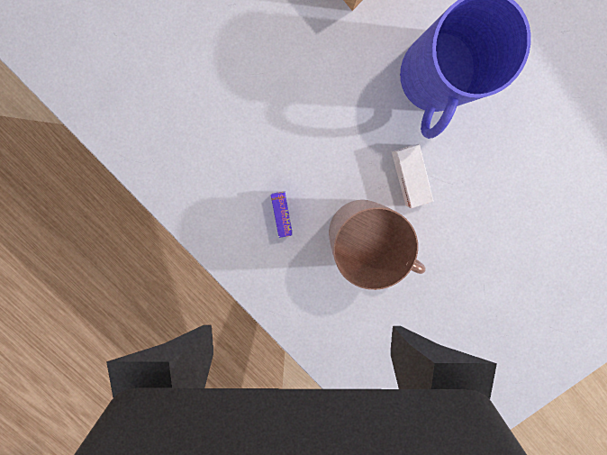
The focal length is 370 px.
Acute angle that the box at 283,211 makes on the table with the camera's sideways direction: 80 deg
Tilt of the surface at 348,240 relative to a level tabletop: 0 deg
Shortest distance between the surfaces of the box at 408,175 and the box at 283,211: 137 mm
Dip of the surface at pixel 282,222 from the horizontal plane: 0 deg
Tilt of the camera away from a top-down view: 11 deg
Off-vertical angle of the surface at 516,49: 0 deg
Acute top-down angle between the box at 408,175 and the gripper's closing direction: 72 deg
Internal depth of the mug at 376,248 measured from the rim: 81 mm
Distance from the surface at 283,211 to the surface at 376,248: 126 mm
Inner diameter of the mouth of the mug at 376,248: 84 mm
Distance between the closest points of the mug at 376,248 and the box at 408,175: 21 mm
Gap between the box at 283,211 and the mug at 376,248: 45 mm
